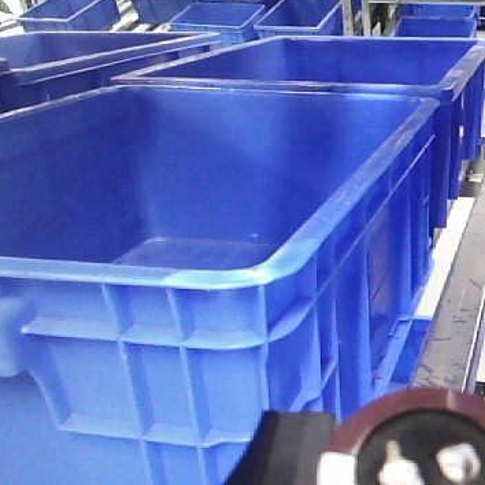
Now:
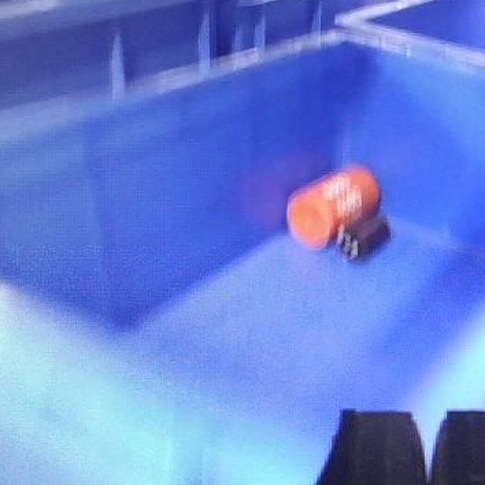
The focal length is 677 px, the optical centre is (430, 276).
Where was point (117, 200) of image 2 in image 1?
out of view
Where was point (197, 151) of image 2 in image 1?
out of view
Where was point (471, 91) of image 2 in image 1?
[242, 107]
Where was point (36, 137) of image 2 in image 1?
out of view
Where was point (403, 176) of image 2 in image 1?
[204, 195]
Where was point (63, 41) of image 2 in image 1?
out of view
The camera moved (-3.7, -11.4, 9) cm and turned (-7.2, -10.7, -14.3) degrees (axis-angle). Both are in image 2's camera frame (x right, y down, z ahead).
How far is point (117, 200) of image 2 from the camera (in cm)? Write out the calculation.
In image 1: out of view, so can't triangulate
Depth by eye ≈ 39.3 cm
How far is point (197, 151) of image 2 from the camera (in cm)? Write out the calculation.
In image 1: out of view, so can't triangulate
Depth by eye ≈ 44.0 cm
